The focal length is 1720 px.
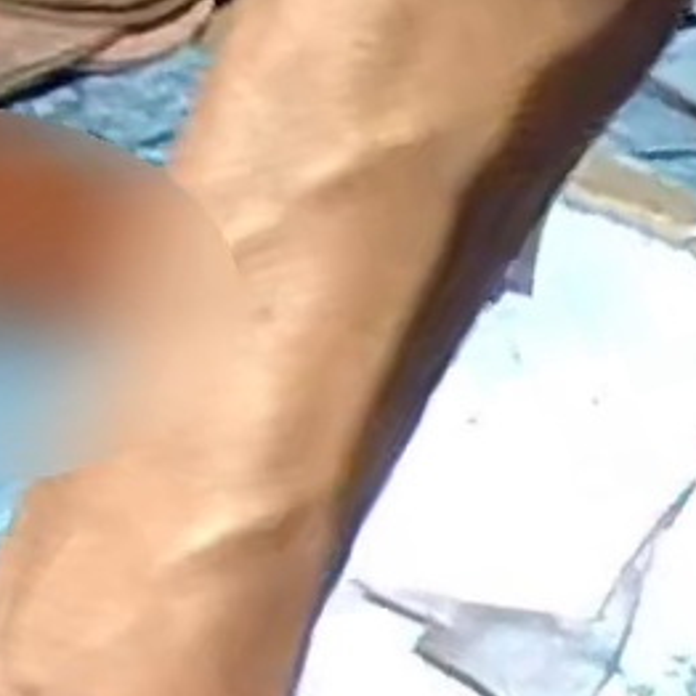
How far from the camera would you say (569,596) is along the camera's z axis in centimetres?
48.8

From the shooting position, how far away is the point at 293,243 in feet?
0.90

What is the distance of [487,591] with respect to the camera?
1.606 ft

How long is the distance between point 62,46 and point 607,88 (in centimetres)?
44.0

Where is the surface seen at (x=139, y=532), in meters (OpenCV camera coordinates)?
(-0.032, 0.028, 0.264)

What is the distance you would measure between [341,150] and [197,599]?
7.6 cm

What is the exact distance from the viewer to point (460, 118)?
0.926 ft

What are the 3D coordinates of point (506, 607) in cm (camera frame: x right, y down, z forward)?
(4.4, 7.3, 48.4)

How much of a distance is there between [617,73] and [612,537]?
233mm

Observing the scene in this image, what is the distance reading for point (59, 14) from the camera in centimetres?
70.8

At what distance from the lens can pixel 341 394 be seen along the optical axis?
0.894ft

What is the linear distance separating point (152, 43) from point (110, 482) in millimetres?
479

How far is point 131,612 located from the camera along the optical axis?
0.26m

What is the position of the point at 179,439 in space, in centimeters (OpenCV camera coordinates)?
(-2.7, 1.4, 27.1)

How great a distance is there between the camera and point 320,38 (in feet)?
0.93

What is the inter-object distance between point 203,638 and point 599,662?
236 mm

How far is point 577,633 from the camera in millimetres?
478
